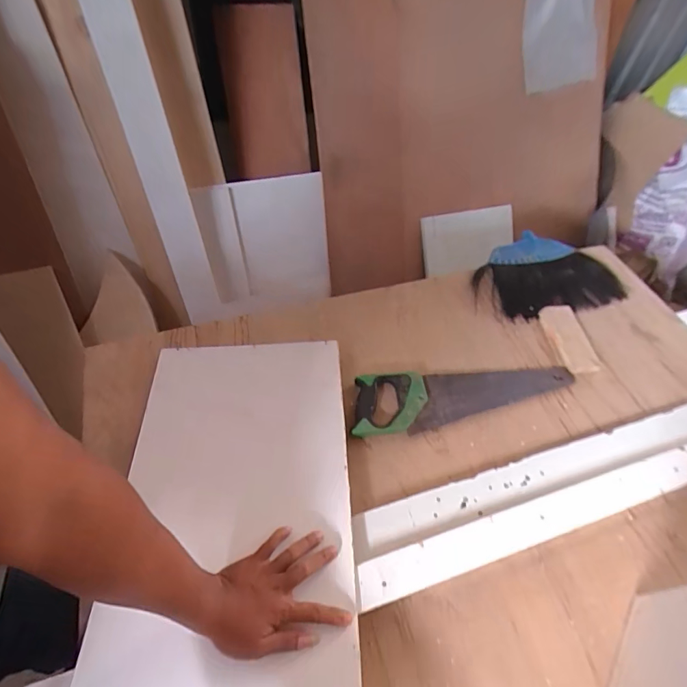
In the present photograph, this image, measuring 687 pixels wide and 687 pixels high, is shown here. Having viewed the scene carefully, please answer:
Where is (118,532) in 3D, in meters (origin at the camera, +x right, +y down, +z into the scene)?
(-0.196, 0.163, 0.369)

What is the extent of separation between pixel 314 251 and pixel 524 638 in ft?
3.82

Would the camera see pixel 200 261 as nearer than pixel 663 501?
No

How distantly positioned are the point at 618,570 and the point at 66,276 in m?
1.43

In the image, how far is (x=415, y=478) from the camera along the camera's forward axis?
0.70 metres

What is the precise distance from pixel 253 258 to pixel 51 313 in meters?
0.64

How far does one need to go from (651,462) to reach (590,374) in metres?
0.18

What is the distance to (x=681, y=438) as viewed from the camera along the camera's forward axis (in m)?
0.71

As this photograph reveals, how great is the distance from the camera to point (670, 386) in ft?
2.68

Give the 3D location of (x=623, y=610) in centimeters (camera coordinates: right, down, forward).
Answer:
(38.5, 36.7, 58.4)

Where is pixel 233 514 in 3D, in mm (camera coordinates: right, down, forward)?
(-162, 253, 628)

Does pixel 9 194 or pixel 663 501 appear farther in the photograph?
pixel 9 194

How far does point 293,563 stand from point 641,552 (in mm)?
513

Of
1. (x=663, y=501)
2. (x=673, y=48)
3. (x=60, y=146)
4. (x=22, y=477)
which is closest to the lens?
(x=22, y=477)

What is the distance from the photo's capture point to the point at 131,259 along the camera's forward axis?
1271 millimetres

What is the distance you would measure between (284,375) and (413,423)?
232 mm

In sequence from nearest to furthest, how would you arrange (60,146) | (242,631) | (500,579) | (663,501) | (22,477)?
1. (22,477)
2. (242,631)
3. (500,579)
4. (663,501)
5. (60,146)

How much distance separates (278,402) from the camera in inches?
28.36

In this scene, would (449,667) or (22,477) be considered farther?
(449,667)

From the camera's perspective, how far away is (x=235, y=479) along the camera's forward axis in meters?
0.67

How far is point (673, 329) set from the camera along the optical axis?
2.887ft

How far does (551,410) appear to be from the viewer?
0.77 meters

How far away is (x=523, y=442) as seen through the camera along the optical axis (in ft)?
2.40
